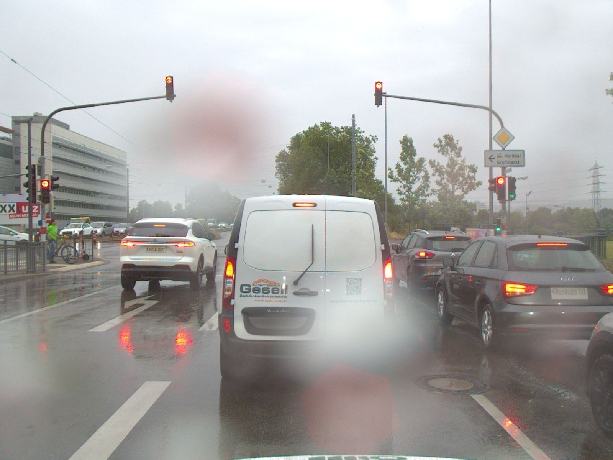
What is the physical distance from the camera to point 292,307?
18.8ft

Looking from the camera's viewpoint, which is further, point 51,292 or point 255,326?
point 51,292

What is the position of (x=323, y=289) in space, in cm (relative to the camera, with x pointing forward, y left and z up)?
(574, -16, -52)

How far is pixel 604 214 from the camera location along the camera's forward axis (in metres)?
21.9

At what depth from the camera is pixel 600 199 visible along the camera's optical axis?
72.1ft

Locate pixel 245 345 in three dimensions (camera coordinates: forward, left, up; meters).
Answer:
(5.69, 0.56, -1.01)

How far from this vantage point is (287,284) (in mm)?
5762

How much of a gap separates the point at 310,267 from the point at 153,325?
924 centimetres

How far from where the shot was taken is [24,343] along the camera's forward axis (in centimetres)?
2247

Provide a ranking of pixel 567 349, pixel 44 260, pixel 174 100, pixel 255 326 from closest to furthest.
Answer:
pixel 255 326 < pixel 567 349 < pixel 44 260 < pixel 174 100

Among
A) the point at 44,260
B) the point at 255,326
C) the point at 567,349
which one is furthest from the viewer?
the point at 44,260

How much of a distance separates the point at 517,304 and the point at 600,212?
55.1 ft

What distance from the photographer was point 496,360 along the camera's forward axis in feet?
23.8

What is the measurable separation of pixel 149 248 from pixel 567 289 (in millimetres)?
9605

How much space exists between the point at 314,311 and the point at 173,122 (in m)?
9.49

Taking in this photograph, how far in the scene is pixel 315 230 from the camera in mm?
5765

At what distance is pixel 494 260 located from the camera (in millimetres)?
7340

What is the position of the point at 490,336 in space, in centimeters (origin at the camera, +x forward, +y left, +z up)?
(766, -230, -127)

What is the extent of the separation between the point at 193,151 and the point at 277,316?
9301 millimetres

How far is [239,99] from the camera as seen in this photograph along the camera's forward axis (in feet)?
18.4

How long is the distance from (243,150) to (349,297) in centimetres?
166

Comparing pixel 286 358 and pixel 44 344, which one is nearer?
pixel 286 358

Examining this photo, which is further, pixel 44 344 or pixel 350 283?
pixel 44 344
